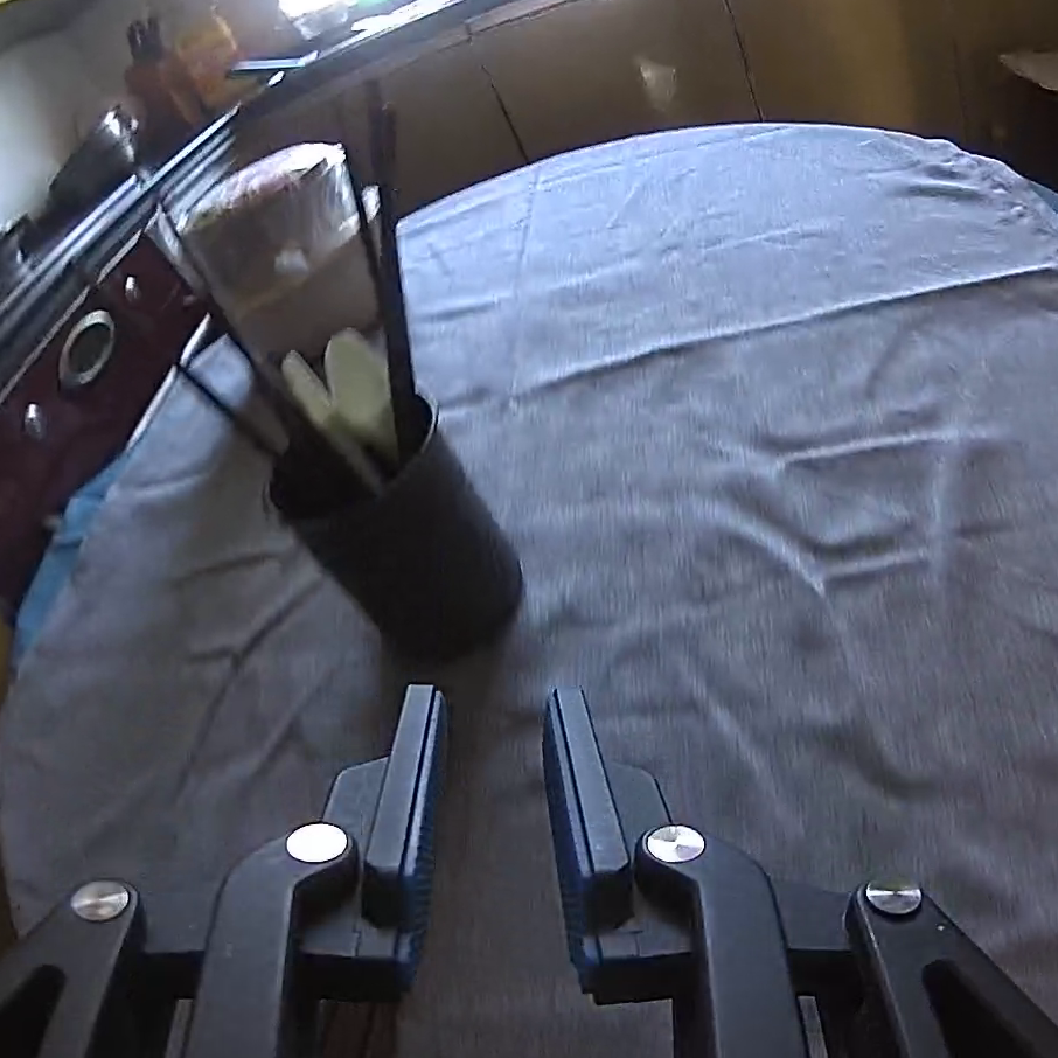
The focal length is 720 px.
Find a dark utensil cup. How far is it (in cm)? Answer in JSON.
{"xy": [417, 557], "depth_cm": 28.2}
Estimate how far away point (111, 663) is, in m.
0.43
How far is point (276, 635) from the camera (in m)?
0.39
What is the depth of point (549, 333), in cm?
47.4
